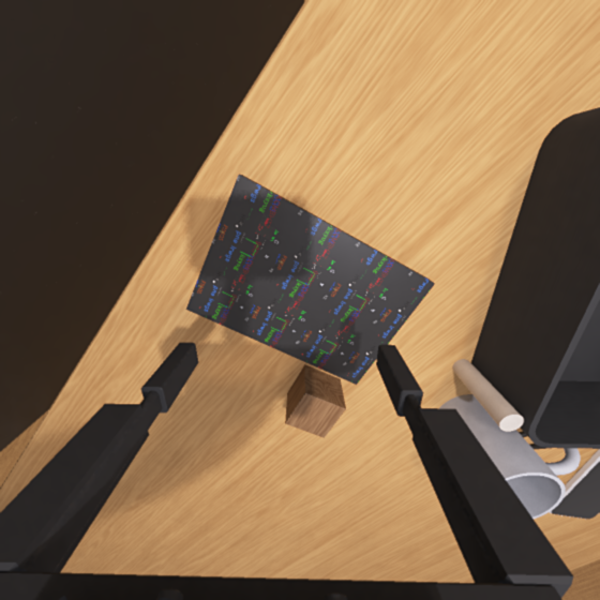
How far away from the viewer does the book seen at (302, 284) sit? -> 0.239 m.
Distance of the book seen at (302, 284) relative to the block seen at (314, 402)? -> 0.116 m.
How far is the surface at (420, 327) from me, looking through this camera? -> 0.273 m.
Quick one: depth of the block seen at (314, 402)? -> 0.255 m.
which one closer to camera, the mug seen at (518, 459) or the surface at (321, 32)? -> The surface at (321, 32).
